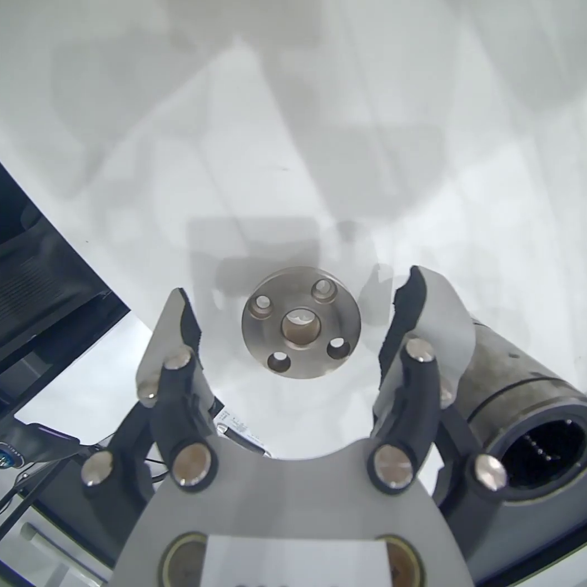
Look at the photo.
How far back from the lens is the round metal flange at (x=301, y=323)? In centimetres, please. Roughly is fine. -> 12 centimetres
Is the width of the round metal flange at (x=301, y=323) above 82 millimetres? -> Nope
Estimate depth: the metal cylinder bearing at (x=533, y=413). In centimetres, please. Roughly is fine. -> 8 centimetres
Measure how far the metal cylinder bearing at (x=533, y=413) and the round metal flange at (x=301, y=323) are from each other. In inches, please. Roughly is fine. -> 4 inches
